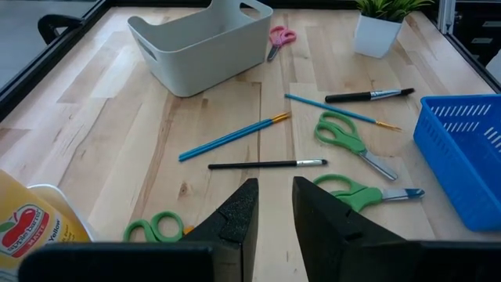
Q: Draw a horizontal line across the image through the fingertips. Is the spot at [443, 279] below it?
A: Yes.
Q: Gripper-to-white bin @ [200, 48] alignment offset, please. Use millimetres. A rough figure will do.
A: Left: 80 mm, up: 60 mm.
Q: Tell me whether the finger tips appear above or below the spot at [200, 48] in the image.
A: Below.
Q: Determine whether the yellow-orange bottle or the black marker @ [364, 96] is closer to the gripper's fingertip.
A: The yellow-orange bottle.
